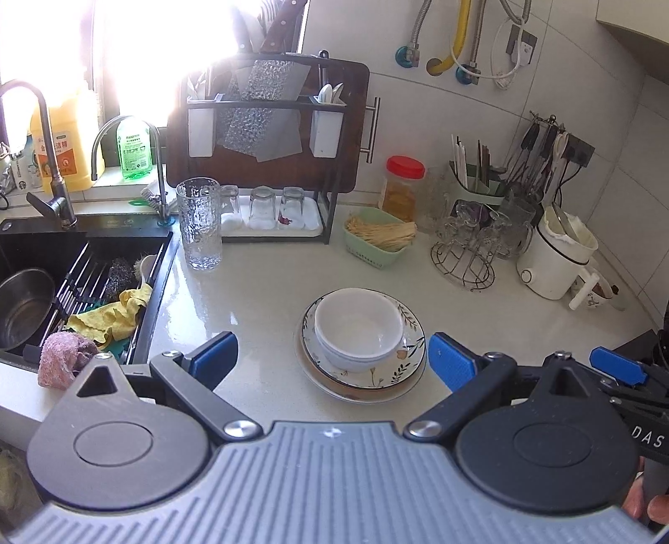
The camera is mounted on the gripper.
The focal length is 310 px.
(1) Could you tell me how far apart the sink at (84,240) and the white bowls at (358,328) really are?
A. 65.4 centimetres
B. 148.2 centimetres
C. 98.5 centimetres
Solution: A
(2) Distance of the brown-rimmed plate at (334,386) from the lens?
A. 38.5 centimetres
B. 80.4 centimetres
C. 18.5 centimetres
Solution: A
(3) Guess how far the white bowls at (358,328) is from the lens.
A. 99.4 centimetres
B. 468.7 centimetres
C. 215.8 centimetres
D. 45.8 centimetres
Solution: D
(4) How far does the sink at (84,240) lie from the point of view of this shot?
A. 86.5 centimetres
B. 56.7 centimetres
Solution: B
